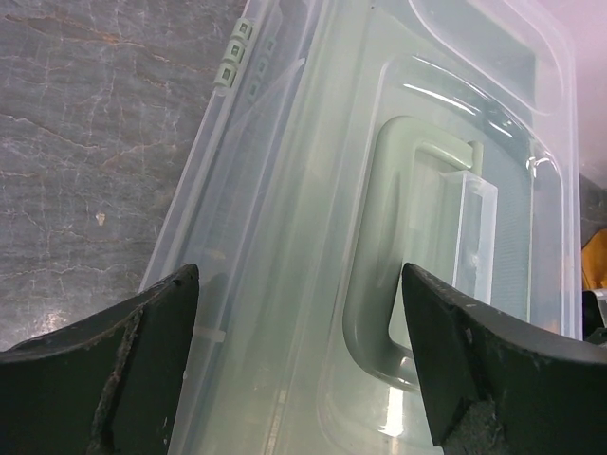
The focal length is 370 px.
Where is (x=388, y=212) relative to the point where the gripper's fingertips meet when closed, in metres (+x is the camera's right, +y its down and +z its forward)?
(0.034, -0.026, 0.002)

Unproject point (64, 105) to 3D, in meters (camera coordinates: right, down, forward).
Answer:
(-0.190, -0.095, 0.284)

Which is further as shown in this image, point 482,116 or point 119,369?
point 482,116

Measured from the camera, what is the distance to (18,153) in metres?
0.265

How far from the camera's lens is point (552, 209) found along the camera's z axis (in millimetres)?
215

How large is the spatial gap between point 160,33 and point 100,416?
344 mm

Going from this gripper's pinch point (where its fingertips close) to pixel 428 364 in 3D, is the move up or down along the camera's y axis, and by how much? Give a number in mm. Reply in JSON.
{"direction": "down", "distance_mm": 26}

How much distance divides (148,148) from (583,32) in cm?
50.3

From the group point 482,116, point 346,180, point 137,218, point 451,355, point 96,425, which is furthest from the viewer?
point 137,218

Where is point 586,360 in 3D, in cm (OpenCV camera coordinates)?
(4.3, 2.0, 5.7)

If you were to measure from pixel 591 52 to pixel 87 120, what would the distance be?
56.5 cm

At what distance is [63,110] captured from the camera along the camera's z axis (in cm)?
28.3

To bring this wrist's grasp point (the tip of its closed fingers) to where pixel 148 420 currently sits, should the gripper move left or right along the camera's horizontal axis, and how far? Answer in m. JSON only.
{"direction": "left", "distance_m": 0.042}

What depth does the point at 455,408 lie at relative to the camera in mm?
103

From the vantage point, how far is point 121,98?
0.305 metres

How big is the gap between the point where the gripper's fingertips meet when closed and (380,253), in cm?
3.2

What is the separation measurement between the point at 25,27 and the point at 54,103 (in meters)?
0.063

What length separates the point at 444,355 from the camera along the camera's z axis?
0.365 feet

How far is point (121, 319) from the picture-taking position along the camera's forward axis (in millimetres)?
93

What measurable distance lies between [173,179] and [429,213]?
0.225 meters

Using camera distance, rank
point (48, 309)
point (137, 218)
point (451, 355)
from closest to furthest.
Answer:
point (451, 355) < point (48, 309) < point (137, 218)

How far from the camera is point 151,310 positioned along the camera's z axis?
103 millimetres

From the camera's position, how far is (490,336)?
0.083 metres

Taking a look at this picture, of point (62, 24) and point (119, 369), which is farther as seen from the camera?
point (62, 24)

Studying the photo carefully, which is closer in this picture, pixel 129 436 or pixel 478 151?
pixel 129 436

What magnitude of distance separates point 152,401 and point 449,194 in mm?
144

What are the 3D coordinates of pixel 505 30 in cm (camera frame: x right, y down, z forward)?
(12.1, -12.2, 22.6)
